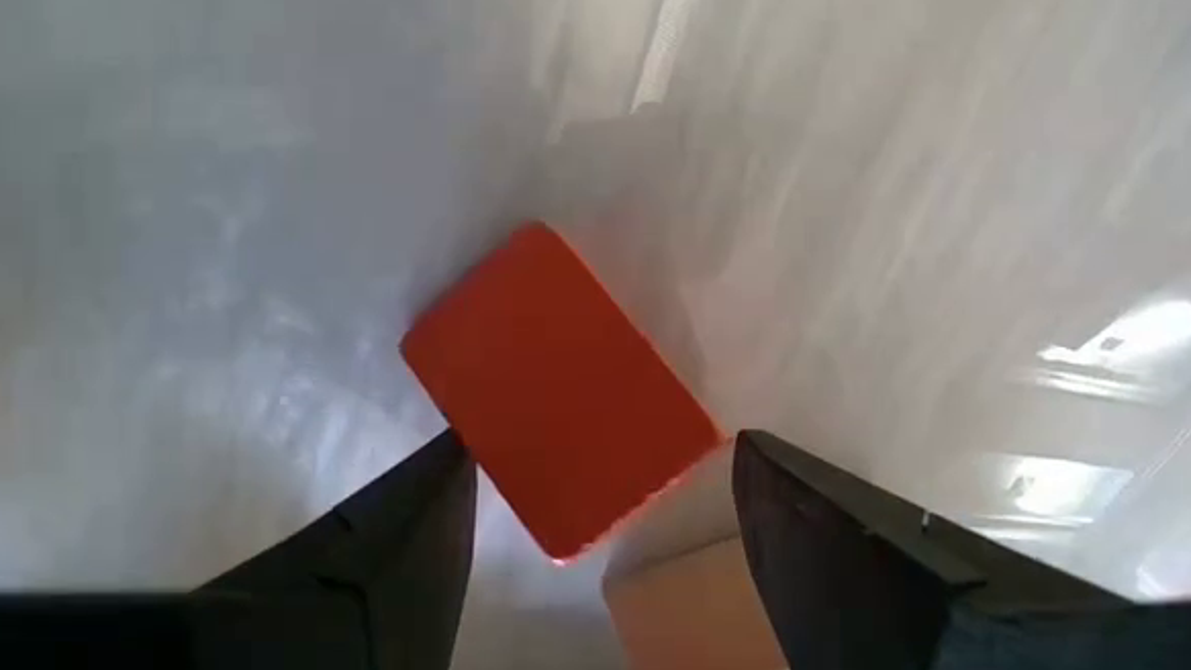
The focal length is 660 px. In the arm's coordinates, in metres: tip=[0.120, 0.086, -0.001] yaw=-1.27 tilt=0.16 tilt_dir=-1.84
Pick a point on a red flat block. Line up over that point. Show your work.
Red flat block: pixel (560, 389)
Going straight down, the gripper lands at: (604, 466)
Offset right in the image ~ -0.009 m
Offset up in the image ~ 0.019 m
Image right, in the arm's axes = (cos(yaw), sin(yaw)) = (cos(-1.27), sin(-1.27)) = (0.296, -0.955)
Image up, in the arm's axes = (-sin(yaw), cos(yaw)) = (0.955, 0.296)
Move = offset right * image right + offset up * image up = -0.009 * (0.296, -0.955) + 0.019 * (0.955, 0.296) = (0.015, 0.014) m
Goal = tip + move = (0.120, 0.086) + (0.015, 0.014) = (0.135, 0.100) m
Length of the move = sqrt(0.015**2 + 0.014**2) = 0.021 m
Lined up before moving (within 0.02 m)? 0.021 >= 0.02, so no
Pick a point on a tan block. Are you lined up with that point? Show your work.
Tan block: pixel (697, 632)
Going straight down, the gripper lands at: (604, 466)
Offset right in the image ~ 0.019 m
Offset up in the image ~ -0.037 m
Image right, in the arm's axes = (cos(yaw), sin(yaw)) = (cos(-1.27), sin(-1.27)) = (0.296, -0.955)
Image up, in the arm's axes = (-sin(yaw), cos(yaw)) = (0.955, 0.296)
Move = offset right * image right + offset up * image up = 0.019 * (0.296, -0.955) + (-0.037) * (0.955, 0.296) = (-0.030, -0.029) m
Goal = tip + move = (0.120, 0.086) + (-0.030, -0.029) = (0.090, 0.057) m
Length of the move = sqrt((-0.030)**2 + (-0.029)**2) = 0.042 m
Lined up (within 0.02 m)? 0.042 >= 0.02, so no
